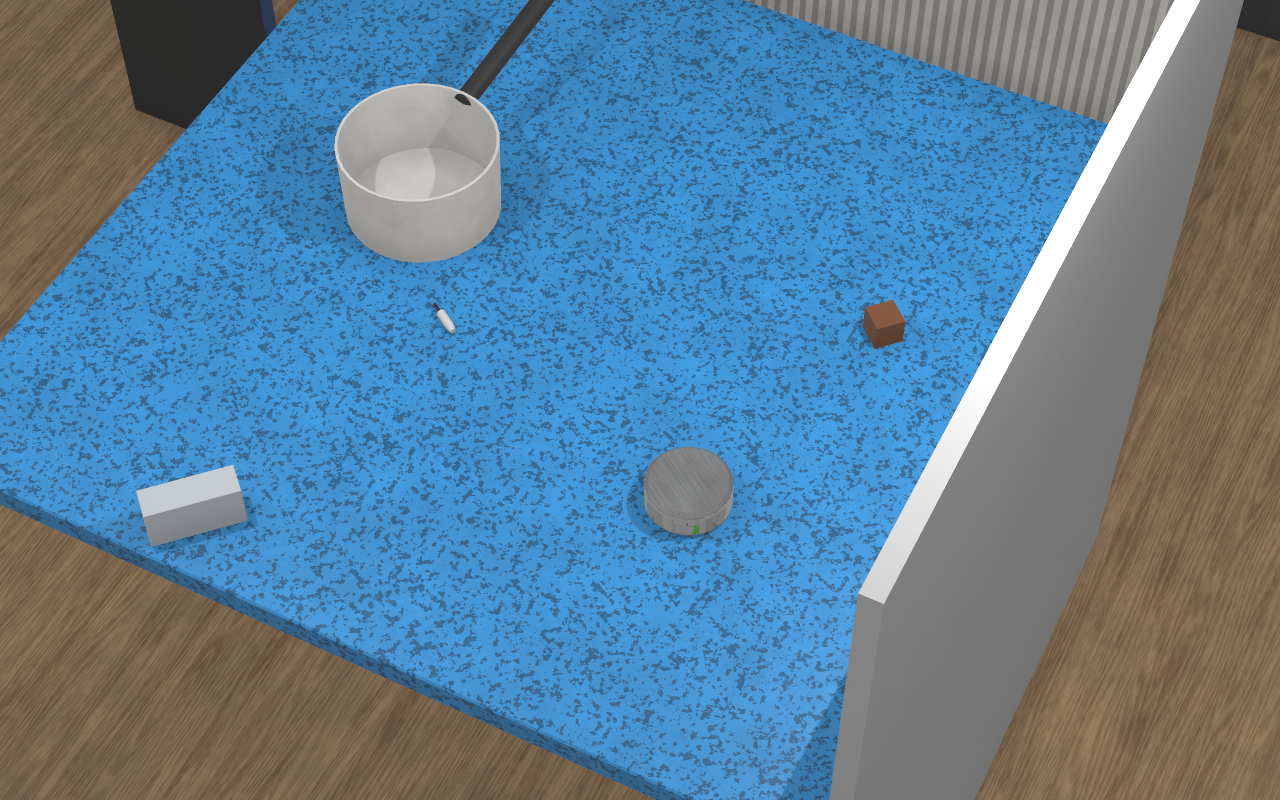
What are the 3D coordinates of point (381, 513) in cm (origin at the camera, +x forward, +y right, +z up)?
(223.1, -24.7, -10.8)

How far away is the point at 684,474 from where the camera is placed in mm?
2217

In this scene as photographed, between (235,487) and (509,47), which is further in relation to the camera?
(509,47)

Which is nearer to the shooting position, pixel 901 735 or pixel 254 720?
pixel 901 735

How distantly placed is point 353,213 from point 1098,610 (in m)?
1.196

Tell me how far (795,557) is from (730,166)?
511mm

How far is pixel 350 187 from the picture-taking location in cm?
238.2

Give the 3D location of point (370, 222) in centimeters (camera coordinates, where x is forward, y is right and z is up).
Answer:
(240.0, -27.7, 18.2)

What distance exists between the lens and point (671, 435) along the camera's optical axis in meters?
2.290

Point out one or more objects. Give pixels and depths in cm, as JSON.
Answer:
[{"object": "can", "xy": [688, 491], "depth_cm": 220.4}, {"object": "cube", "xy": [884, 324], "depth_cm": 233.8}]

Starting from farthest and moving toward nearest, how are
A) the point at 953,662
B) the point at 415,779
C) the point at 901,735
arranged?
1. the point at 415,779
2. the point at 953,662
3. the point at 901,735

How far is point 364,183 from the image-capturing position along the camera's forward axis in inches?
98.13

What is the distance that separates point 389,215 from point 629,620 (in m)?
0.511

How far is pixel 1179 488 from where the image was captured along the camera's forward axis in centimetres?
317.9

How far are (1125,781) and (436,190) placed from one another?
115.2cm

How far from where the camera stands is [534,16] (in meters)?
2.495

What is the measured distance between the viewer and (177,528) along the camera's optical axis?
2197mm

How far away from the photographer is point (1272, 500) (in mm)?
3167
